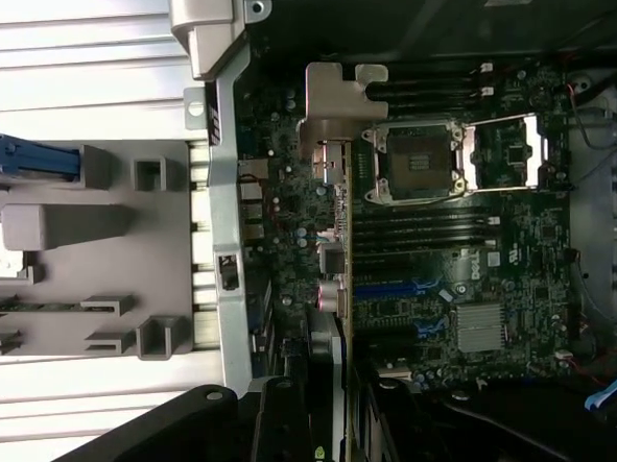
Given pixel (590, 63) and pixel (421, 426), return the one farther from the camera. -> Pixel (590, 63)
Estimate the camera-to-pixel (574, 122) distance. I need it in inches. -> 15.0 inches
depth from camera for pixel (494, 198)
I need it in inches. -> 15.1 inches
